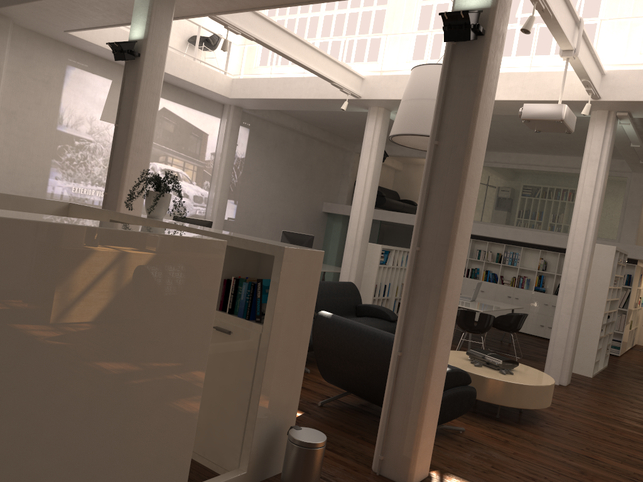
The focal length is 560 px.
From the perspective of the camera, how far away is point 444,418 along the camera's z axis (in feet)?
19.9

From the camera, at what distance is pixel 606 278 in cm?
1126

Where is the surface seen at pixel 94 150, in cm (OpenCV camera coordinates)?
(-515, -206, 1263)

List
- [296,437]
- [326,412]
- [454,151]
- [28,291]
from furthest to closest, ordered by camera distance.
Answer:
1. [326,412]
2. [454,151]
3. [296,437]
4. [28,291]

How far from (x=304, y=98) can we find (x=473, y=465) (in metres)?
9.50

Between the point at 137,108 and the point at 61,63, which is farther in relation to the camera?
the point at 61,63

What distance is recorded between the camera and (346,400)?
702 cm

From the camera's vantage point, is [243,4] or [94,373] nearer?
[94,373]

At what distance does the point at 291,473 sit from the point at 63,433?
1.90 metres

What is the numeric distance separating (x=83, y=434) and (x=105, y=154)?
10867mm

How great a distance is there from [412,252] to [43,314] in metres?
3.12

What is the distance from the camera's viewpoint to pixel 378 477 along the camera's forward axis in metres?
4.95

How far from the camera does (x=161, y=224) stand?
5149 mm

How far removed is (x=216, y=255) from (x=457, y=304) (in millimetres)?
2400

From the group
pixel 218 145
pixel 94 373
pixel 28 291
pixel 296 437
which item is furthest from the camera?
pixel 218 145

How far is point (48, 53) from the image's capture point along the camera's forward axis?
11.5 metres

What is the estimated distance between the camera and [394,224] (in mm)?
20812

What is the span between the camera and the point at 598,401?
9308 mm

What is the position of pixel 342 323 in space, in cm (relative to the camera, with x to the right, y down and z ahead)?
(24, 92, 622)

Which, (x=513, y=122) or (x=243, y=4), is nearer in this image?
(x=243, y=4)

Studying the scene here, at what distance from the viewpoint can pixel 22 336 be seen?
9.00 feet

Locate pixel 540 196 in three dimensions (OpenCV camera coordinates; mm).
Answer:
(6628, -1337, 16817)

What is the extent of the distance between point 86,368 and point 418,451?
119 inches
